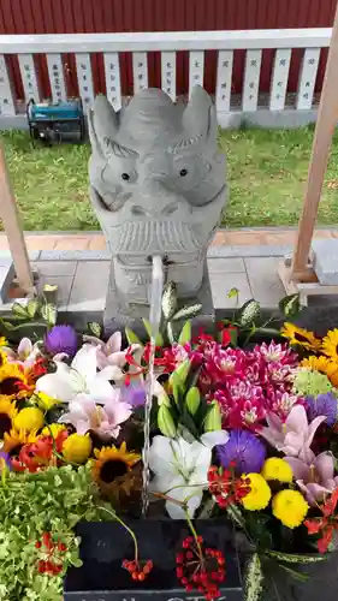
<question>How far does the stone pedestal lie from the point of view of this shot? In metres, please.</question>
<answer>Roughly 2.34 metres</answer>
<question>From the camera, how far is the sunflower @ <117, 471>? In metres, please.</question>
<answer>Roughly 1.83 metres</answer>
<question>Figure out whether the white lily @ <183, 469> or the stone dragon statue is nearer the camera.</question>
<answer>The white lily</answer>
<question>Let me know the depth of the point at <247, 405>. In metres, please.</question>
<answer>Roughly 1.87 metres</answer>
